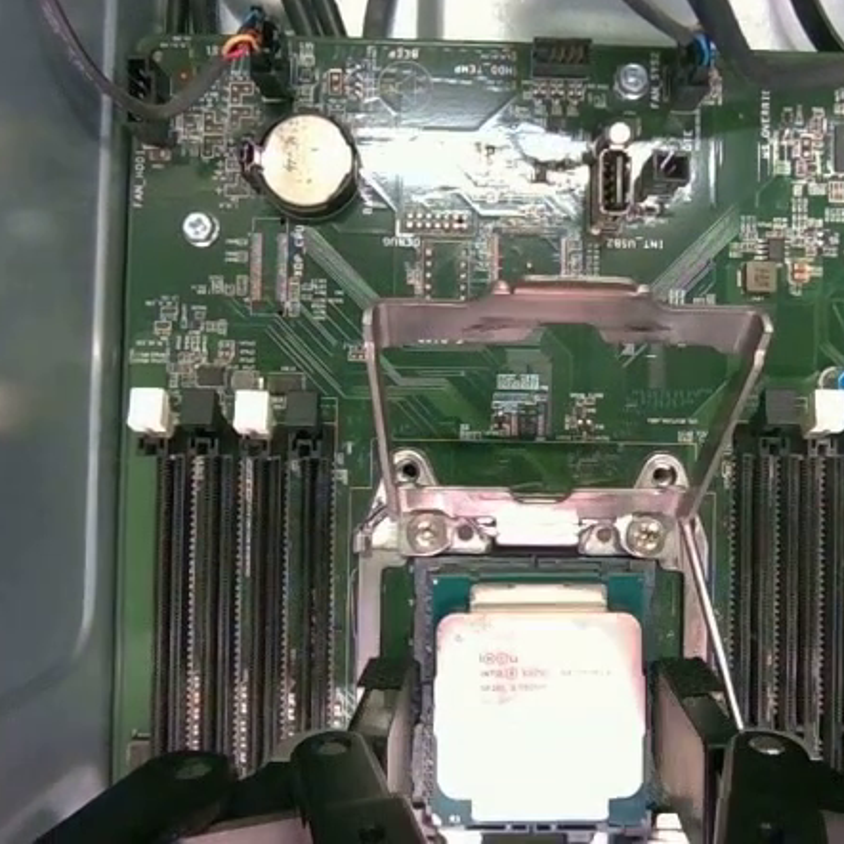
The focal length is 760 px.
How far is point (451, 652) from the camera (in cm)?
15.6
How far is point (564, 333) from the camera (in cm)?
16.8
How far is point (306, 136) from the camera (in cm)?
16.2
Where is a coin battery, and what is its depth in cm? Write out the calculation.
Location: (306, 161)
Endpoints: (277, 119), (329, 214)
Span in the image = √((329 − 277)² + (214 − 119)²) = 108 px
Real span ≈ 2.3 cm
Distance from the camera = focal length × real span / span in the image = 760 × 2.3 / 108 = 16.2 cm
